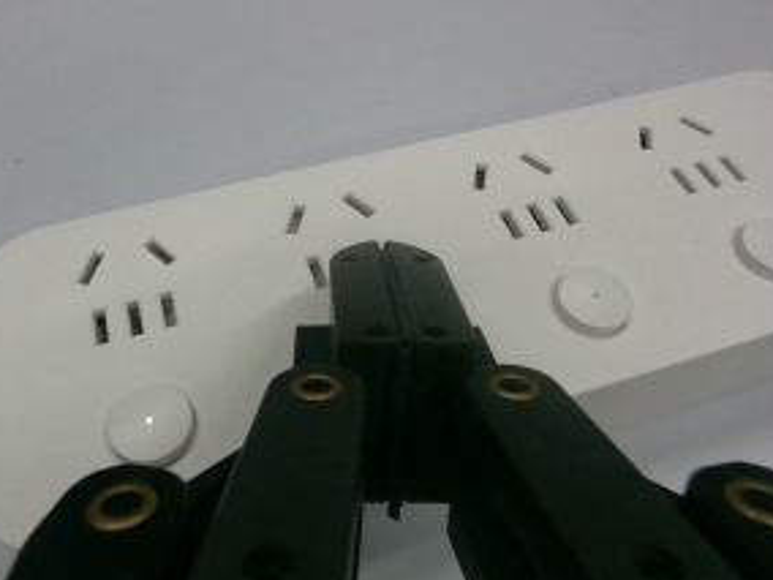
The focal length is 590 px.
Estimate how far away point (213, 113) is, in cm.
19.2
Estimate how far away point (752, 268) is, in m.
0.12
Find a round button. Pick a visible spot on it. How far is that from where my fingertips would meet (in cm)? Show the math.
Where the fingertips would meet: pixel (393, 337), depth ≈ 11.2 cm
Round button: pixel (151, 415), depth ≈ 10.0 cm
Forward = object depth - fingertip depth = 10.0 - 11.2 = -1.2 cm
Right of the fingertips ≈ -4.2 cm
Down from the fingertips ≈ 1.3 cm
Distance = sqrt(forward^2 + right^2 + down^2) = sqrt((-1.2)^2 + (-4.2)^2 + 1.3^2) = 4.6 cm
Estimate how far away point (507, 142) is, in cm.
13.8
